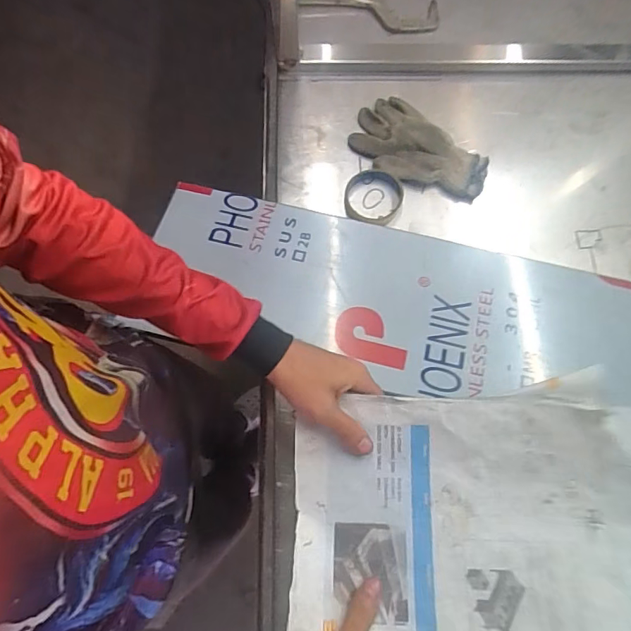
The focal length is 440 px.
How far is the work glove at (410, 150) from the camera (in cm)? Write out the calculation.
Edge pixels: (358, 111), (479, 194)
Real span ≈ 21.5 cm
Span in pixels = √((479 - 358)² + (194 - 111)²) = 147 px
Depth = focal length × real span / span in pixels = 440 × 21.5 / 147 = 64.4 cm
